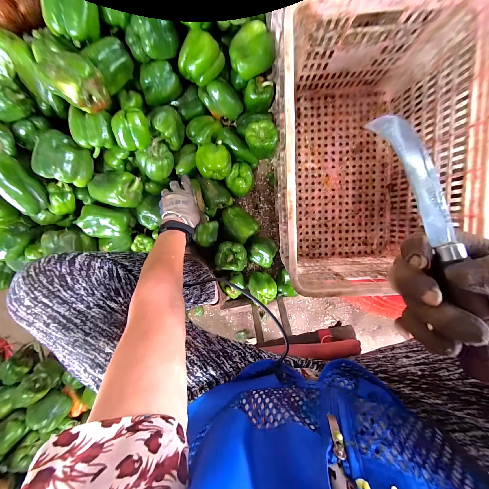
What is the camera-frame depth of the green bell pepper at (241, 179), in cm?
63.9
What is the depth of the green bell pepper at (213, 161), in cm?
57.0
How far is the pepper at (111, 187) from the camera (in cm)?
56.5
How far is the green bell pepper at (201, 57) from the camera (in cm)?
51.8
